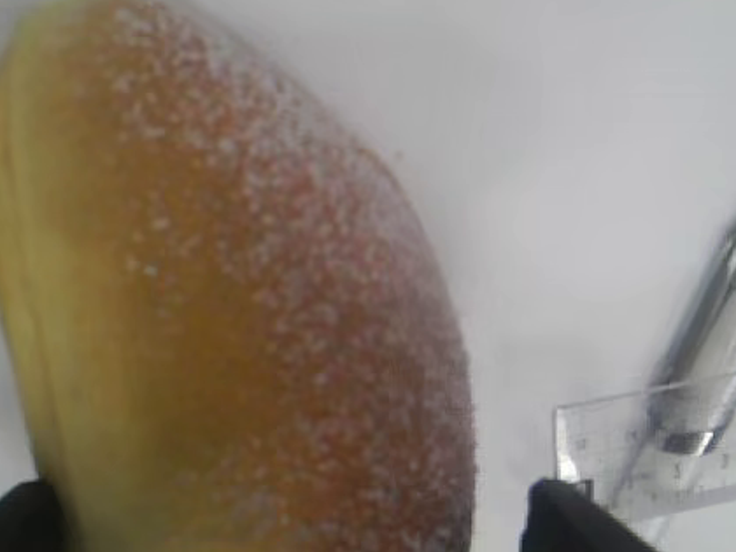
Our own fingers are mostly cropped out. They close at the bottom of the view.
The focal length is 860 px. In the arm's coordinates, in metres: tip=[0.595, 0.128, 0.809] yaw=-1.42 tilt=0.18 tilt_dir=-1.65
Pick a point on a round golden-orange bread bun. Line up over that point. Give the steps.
Round golden-orange bread bun: pixel (244, 381)
Going straight down, the gripper lands at: (293, 544)
Error right in the picture ~ -0.008 m
Error up in the picture ~ 0.030 m
Picture right, in the arm's axes = (cos(yaw), sin(yaw)) = (cos(-1.42), sin(-1.42)) = (0.150, -0.989)
Picture up, in the arm's axes = (-sin(yaw), cos(yaw)) = (0.989, 0.150)
Move = error right * picture right + error up * picture up = -0.008 * (0.150, -0.989) + 0.030 * (0.989, 0.150) = (0.028, 0.012) m
Target = tip + move = (0.595, 0.128) + (0.028, 0.012) = (0.623, 0.140) m
Length of the move = sqrt(0.028**2 + 0.012**2) = 0.030 m
Lined up before the move (within 0.02 m)? 0.030 >= 0.02, so no
